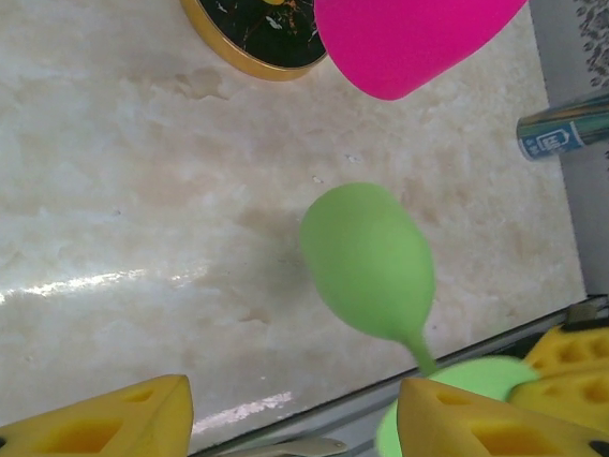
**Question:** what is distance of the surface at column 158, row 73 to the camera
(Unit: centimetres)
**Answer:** 32.2 cm

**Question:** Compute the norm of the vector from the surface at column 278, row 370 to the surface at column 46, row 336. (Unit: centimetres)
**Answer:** 17.0 cm

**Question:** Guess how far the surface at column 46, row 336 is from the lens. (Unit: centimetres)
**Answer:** 25.2 cm

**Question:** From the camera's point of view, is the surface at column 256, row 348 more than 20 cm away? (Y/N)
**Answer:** Y

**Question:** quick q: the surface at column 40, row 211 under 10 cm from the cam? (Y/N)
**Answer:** N

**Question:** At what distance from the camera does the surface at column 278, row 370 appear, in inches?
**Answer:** 13.3 in

